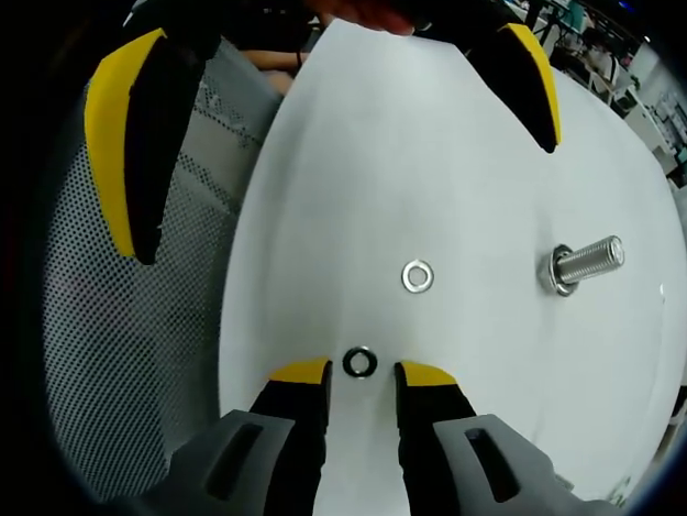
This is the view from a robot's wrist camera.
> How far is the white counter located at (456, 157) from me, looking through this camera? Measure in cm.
The camera is separated from the white counter located at (456, 157) by 15.0 centimeters.
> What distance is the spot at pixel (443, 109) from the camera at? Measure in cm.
The range from the camera to the spot at pixel (443, 109) is 16.5 centimeters.
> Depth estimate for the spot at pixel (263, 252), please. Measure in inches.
The spot at pixel (263, 252) has a depth from the camera of 5.8 inches.
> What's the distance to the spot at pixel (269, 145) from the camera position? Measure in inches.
From where the picture was taken, the spot at pixel (269, 145) is about 6.7 inches away.
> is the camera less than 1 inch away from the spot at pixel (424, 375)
No
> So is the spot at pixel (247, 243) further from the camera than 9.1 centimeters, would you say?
Yes
